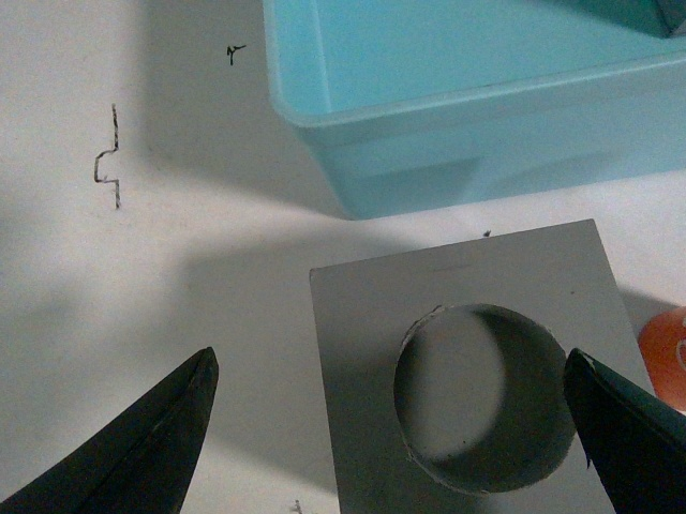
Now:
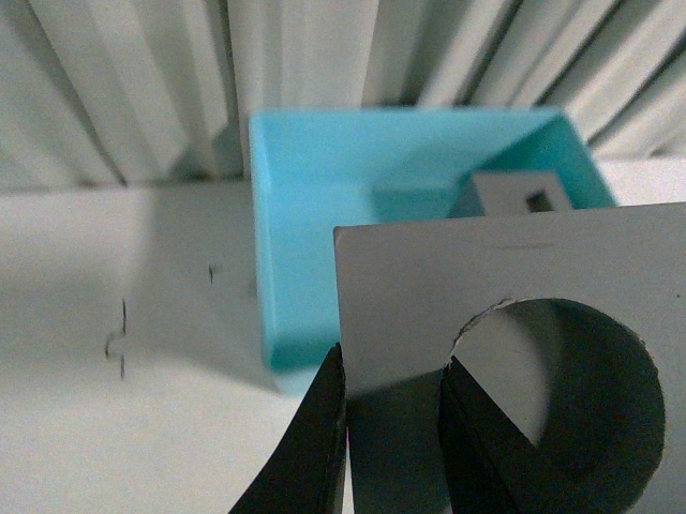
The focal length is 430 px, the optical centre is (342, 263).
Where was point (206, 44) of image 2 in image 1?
out of view
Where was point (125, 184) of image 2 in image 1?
out of view
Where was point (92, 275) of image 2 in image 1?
[73, 74]
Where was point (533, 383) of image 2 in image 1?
moved
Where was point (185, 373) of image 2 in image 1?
[202, 192]
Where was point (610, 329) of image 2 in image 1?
on the gripper
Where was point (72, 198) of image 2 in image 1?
out of view
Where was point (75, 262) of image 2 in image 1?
[51, 60]
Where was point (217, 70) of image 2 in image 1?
out of view
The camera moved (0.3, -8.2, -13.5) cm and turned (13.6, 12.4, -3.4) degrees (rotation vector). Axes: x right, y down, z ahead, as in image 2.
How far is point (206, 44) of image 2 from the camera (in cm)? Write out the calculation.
Match in image 1: out of view, so can't triangulate
Estimated depth ≈ 31.7 cm
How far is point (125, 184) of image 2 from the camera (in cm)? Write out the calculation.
Match in image 1: out of view, so can't triangulate
Estimated depth ≈ 44.1 cm
